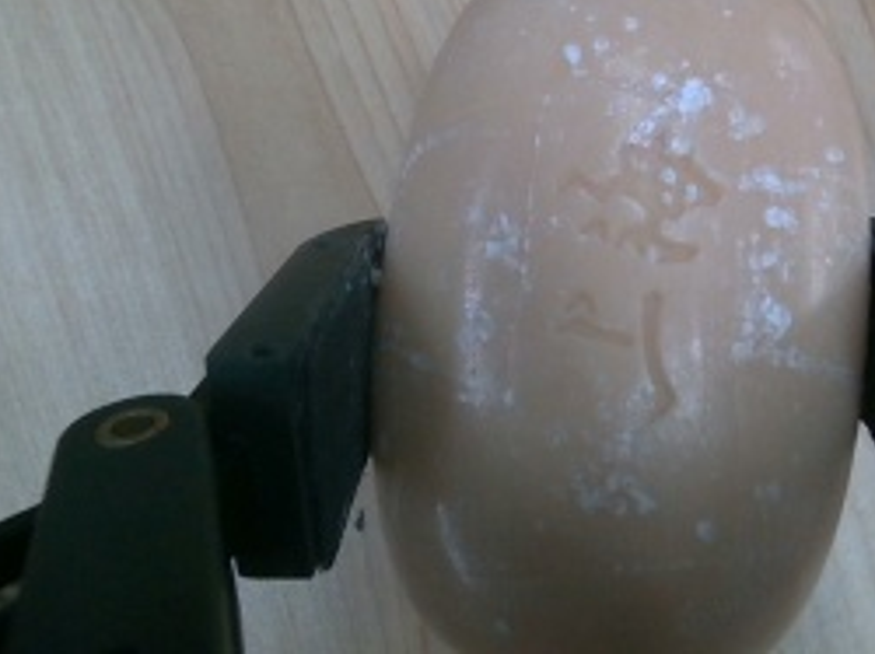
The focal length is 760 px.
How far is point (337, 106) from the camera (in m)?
0.132
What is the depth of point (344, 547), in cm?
12.5
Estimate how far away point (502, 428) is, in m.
0.073
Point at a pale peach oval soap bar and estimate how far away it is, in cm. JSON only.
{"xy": [621, 313], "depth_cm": 7.3}
